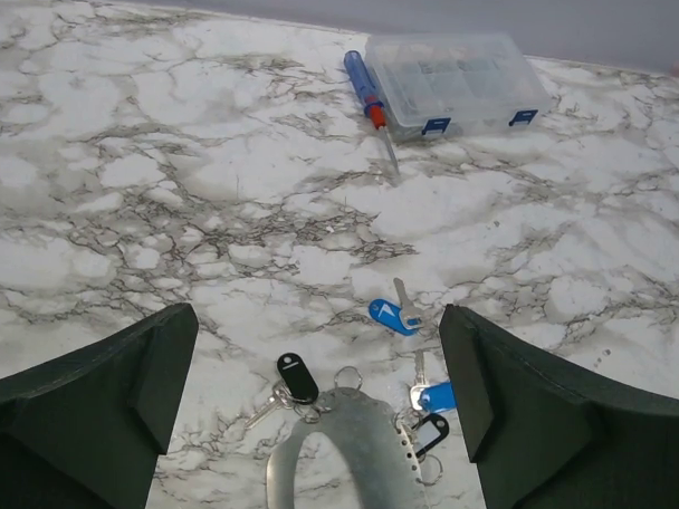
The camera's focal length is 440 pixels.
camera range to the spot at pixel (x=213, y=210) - 42.3 cm
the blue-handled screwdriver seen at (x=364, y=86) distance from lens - 51.5 cm
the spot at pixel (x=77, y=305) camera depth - 35.9 cm
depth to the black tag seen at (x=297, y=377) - 35.5 cm
